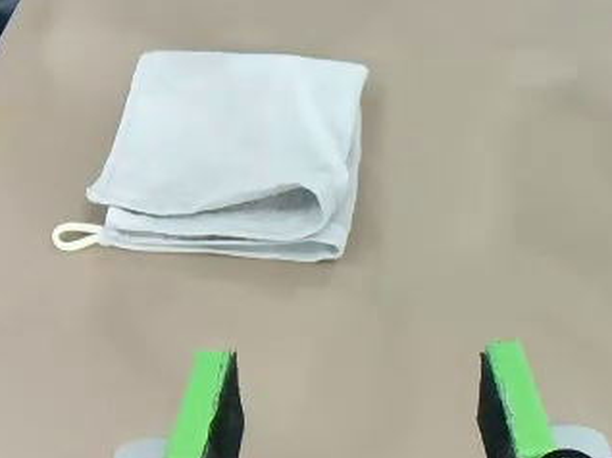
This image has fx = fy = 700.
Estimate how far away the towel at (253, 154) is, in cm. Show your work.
Physical size ≈ 19.1 cm
Edge pixels: (113, 145), (359, 162)
Apparent size = √((359 - 113)² + (162 - 145)²) = 247 px
Depth = focal length × physical size / apparent size = 700 × 19.1 / 247 = 54.1 cm
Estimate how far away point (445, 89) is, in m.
0.566
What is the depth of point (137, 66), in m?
0.560
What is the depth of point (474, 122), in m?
0.548
